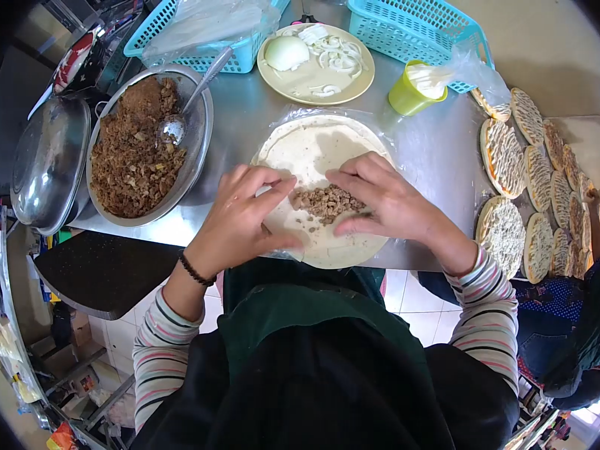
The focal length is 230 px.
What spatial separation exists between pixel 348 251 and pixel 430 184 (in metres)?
0.262

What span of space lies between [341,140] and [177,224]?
0.270 meters

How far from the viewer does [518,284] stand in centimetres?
44.4

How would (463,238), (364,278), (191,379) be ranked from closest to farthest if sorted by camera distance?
(191,379) < (463,238) < (364,278)

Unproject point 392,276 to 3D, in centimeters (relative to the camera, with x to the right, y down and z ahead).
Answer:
(47.1, 25.9, 109.1)

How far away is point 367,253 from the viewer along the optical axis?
0.290m

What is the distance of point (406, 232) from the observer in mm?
244

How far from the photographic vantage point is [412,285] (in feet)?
3.509

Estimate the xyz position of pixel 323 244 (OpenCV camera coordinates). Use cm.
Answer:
(2.8, 2.4, 28.2)

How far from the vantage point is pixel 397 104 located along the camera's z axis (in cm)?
33.0

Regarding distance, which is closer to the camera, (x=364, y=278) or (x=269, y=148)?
(x=269, y=148)

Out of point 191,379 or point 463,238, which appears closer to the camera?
point 191,379

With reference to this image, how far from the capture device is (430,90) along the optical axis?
25.2cm

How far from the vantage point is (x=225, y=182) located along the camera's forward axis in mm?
239

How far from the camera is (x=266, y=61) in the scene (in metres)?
0.308

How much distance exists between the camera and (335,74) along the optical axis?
32.5cm

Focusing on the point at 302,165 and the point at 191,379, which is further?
the point at 302,165

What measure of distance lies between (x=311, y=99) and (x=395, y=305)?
3.650 ft

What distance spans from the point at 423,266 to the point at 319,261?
0.237 meters

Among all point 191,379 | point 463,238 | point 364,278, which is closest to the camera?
point 191,379

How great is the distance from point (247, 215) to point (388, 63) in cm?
39.5

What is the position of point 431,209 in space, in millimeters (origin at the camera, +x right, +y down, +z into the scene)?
(155, -19, 241)

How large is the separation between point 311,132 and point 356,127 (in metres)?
0.061
